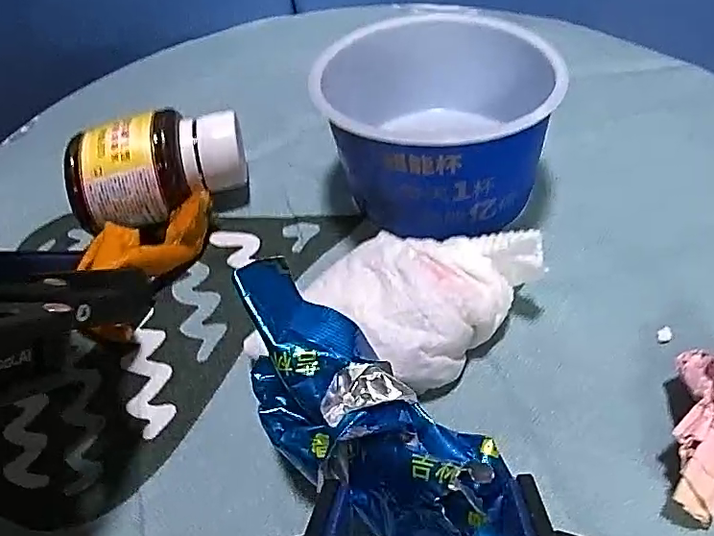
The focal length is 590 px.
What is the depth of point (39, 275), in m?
0.159
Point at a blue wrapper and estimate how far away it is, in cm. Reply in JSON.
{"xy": [430, 490], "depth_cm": 11.2}
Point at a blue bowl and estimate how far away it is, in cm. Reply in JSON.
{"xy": [436, 105], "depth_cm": 22.9}
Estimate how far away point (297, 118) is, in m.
0.255
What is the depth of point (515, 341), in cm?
18.1
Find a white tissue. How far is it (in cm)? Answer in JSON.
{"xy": [425, 304], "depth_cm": 16.0}
